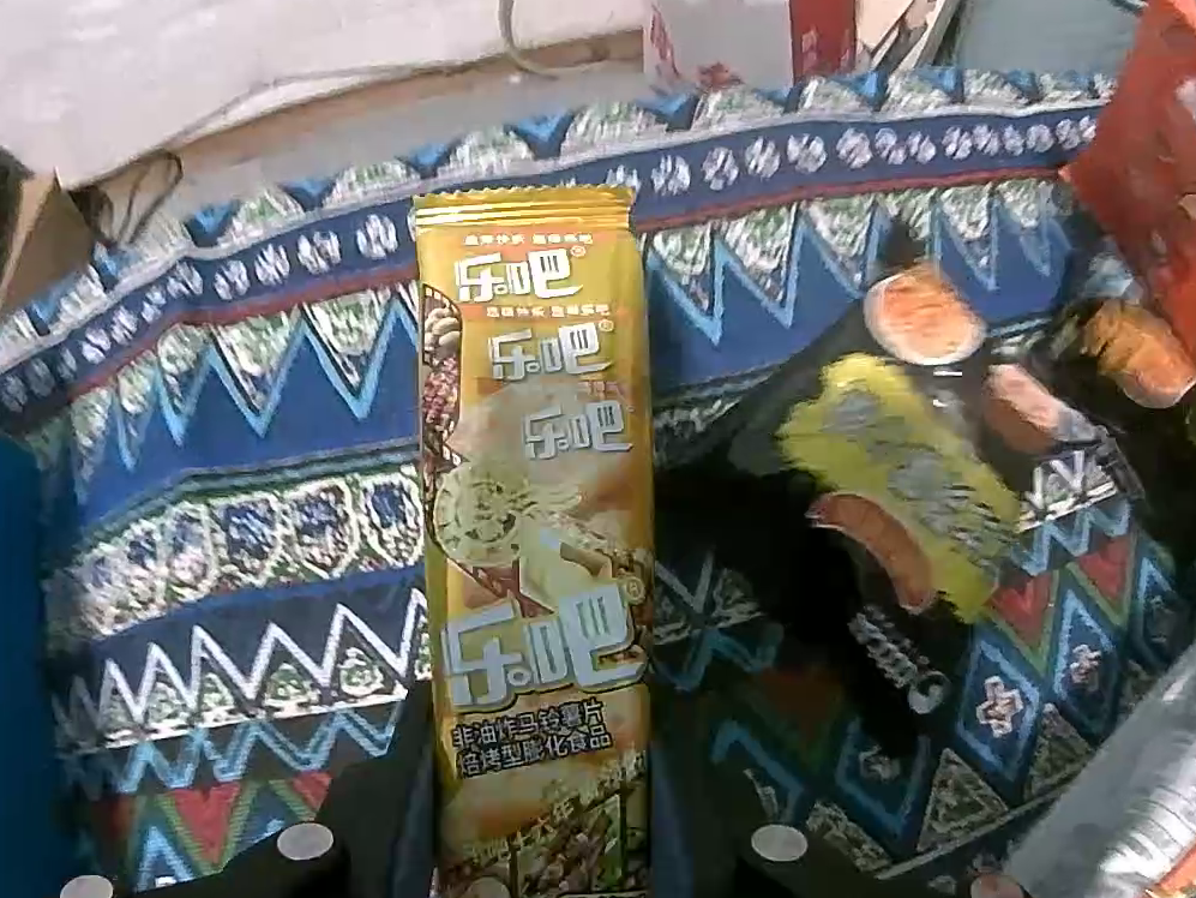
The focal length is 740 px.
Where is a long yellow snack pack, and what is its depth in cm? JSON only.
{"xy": [541, 569], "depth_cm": 10.8}
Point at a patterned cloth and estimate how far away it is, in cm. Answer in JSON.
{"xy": [229, 545], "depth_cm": 16.5}
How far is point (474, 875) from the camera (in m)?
0.10
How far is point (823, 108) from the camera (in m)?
0.19
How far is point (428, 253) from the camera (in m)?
0.13
